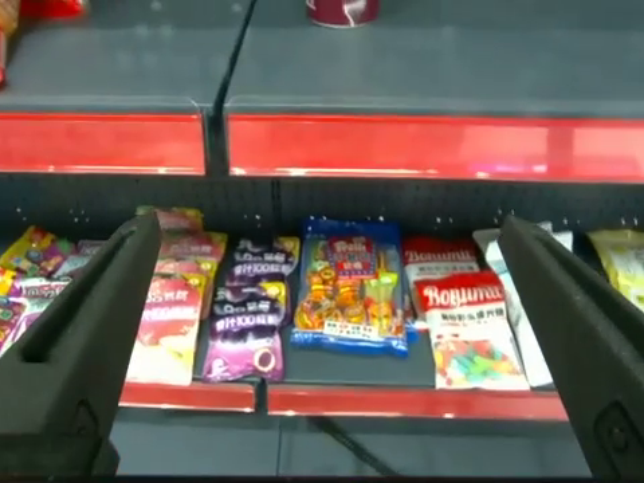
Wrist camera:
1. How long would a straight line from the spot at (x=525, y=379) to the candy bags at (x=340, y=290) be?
10.7 inches.
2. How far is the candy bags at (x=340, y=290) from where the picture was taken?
25.4 inches.
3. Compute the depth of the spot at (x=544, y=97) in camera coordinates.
11.7 inches.
